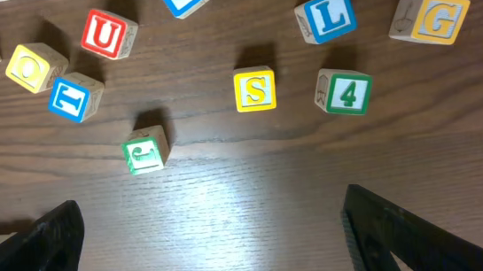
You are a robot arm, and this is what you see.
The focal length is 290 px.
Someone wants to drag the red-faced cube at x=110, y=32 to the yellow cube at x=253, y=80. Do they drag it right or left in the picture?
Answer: Right
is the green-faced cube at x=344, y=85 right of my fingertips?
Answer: Yes
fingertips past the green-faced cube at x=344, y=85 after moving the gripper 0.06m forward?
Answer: No
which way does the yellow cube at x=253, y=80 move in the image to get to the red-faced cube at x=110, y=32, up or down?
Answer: Up
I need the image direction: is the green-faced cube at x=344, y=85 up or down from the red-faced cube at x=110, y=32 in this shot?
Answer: Down
